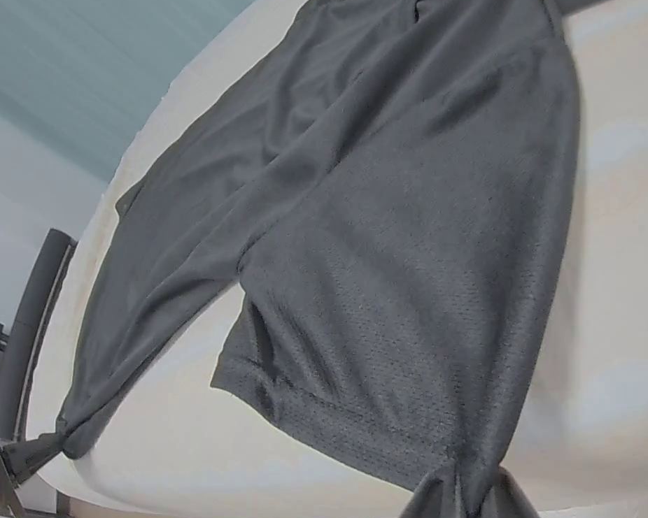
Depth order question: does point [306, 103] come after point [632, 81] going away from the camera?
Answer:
yes
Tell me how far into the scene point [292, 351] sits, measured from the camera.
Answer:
Maybe 137 mm.
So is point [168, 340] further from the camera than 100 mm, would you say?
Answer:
yes
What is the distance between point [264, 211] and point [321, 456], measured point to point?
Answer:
About 123 mm apart.
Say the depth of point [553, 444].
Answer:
80 mm, roughly.
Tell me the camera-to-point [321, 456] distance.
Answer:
Approximately 127 mm.
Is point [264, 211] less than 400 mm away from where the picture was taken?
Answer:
yes
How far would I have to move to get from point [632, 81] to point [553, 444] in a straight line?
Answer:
Estimated: 133 mm.
